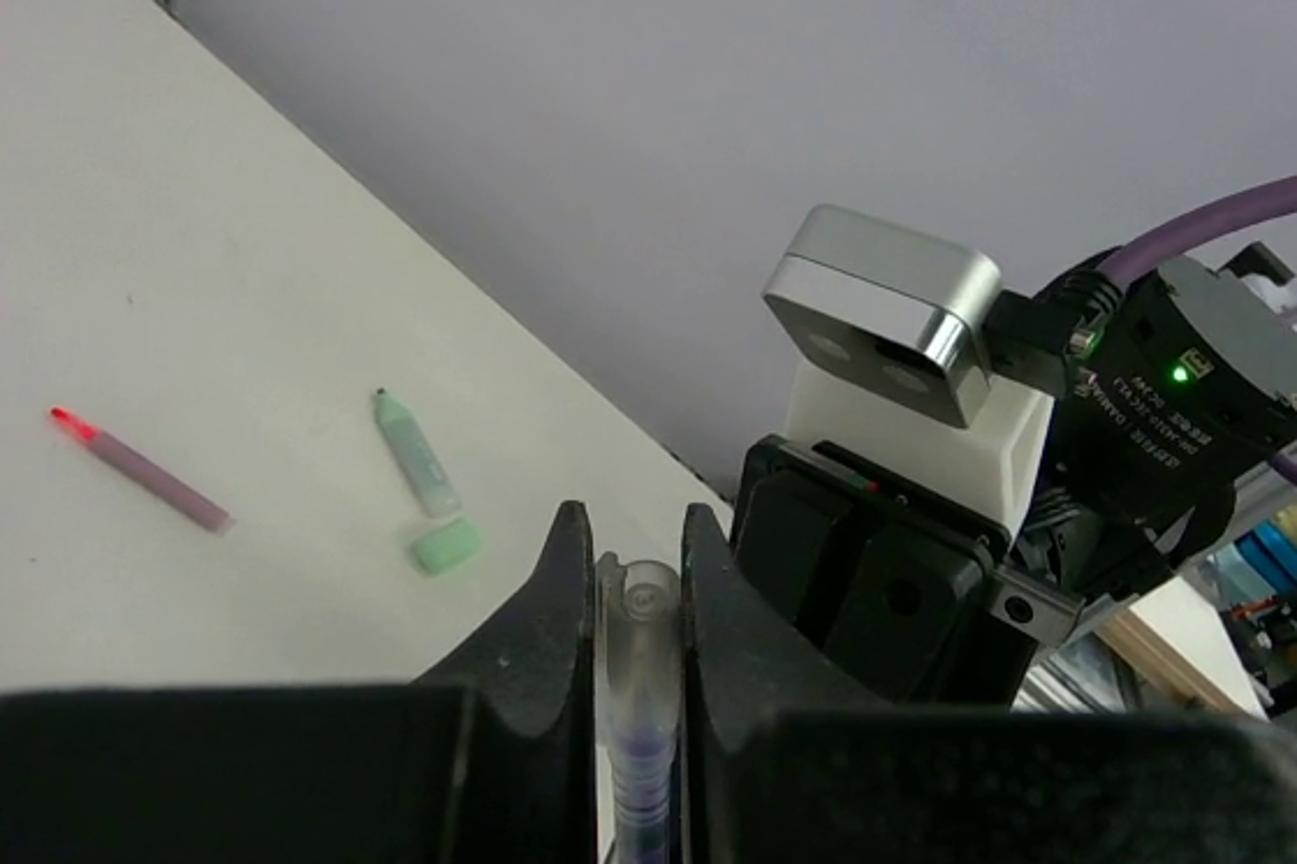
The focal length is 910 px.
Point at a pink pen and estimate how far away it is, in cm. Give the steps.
Position in the image: (107, 448)
Opposite edges: (51, 411), (227, 527)
Size in pixels = √((227 − 51)² + (527 − 411)²) = 211 px
Real size ≈ 10.4 cm
Distance = focal length × real size ÷ size in pixels = 910 × 10.4 ÷ 211 = 44.9 cm
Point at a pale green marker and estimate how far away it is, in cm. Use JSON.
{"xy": [415, 455], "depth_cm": 59.7}
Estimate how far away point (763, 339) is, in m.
0.822
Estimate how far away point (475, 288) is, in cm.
80.0
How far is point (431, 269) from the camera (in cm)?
77.1
